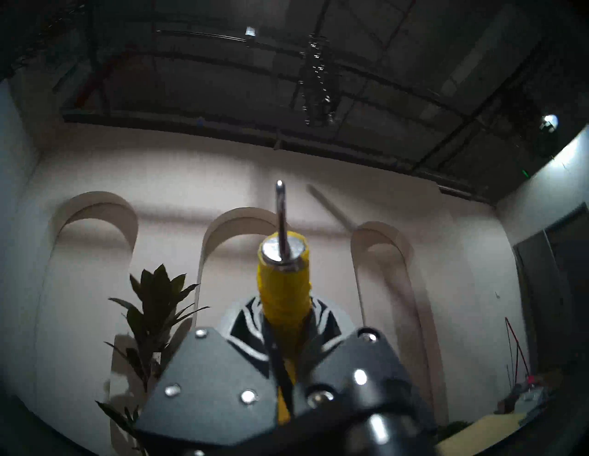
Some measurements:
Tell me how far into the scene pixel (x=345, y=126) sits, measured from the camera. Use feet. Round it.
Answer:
Roughly 11 feet.
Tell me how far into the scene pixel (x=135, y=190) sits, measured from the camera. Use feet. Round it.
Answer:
Roughly 6 feet.
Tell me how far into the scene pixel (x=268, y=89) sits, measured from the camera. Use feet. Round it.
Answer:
Roughly 9 feet.
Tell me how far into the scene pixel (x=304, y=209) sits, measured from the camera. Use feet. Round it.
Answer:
Roughly 7 feet.
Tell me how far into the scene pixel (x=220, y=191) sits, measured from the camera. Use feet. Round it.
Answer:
Roughly 6 feet.
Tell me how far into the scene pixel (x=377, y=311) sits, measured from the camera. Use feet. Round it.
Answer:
Roughly 7 feet.
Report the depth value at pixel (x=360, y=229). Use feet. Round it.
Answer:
Roughly 8 feet.
